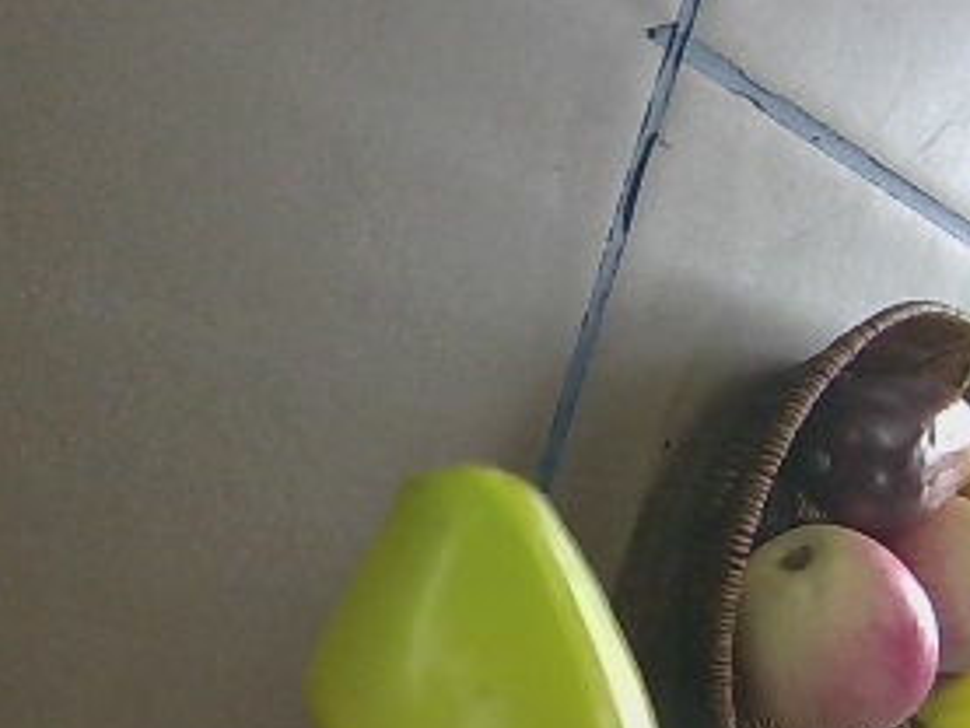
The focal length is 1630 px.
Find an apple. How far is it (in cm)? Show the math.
Location: (835, 621)
Endpoints: (737, 631), (936, 631)
Apparent size = 936 − 737 = 199 px
Real size ≈ 7.7 cm
Distance from the camera = focal length × real size / apparent size = 1630 × 7.7 / 199 = 63.1 cm
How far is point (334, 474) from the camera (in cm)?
52.6
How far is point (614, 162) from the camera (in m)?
0.598
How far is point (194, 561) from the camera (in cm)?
49.2
